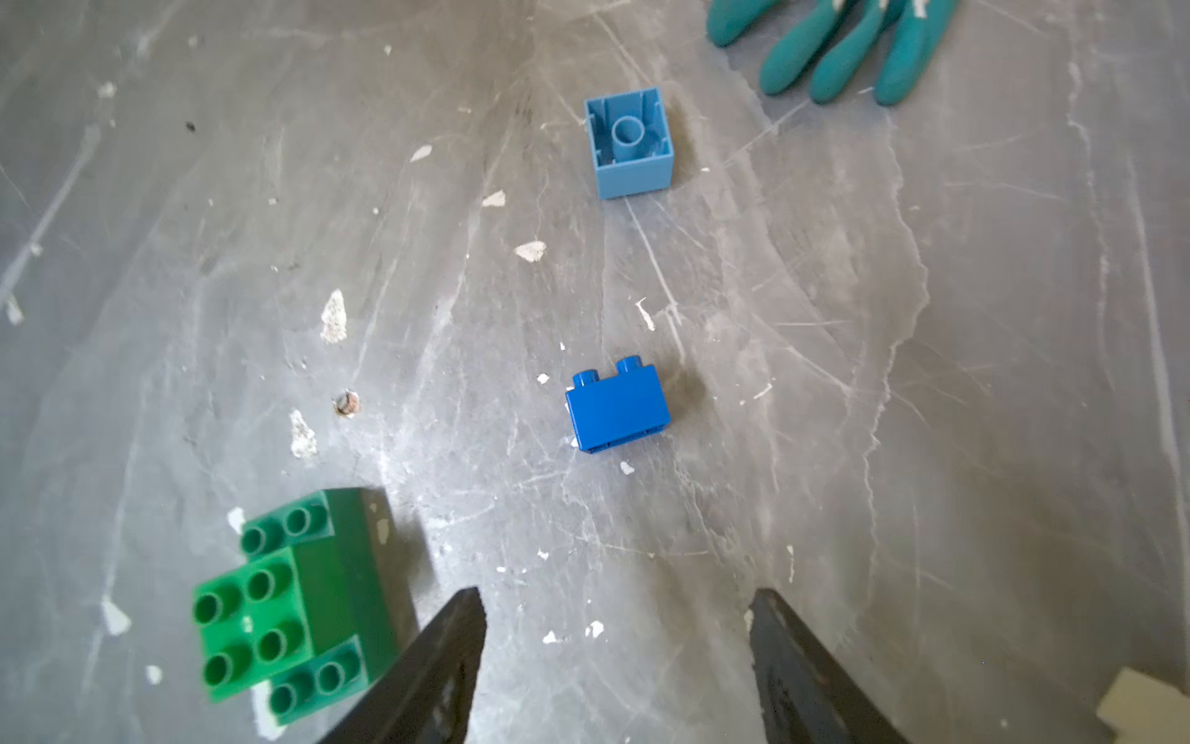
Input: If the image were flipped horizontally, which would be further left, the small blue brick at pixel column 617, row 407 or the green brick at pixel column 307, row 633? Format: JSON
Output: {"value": "the small blue brick"}
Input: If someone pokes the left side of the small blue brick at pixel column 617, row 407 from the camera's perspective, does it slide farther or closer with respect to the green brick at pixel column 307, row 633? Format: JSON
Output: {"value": "farther"}
